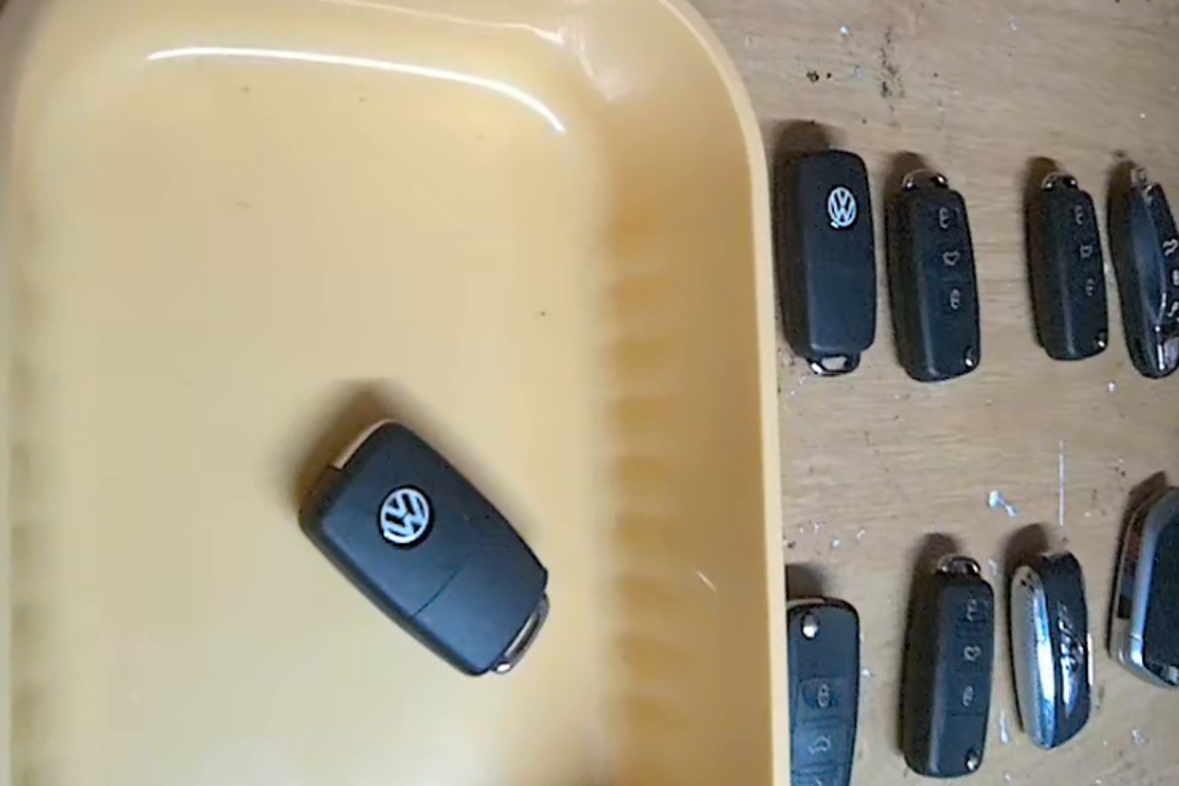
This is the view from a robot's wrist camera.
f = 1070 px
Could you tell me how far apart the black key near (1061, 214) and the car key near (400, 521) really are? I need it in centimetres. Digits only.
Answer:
28.9
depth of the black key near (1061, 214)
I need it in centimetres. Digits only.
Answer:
43.2
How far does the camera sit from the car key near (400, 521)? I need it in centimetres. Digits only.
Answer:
25.7
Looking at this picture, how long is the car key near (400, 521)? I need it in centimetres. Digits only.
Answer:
6.7
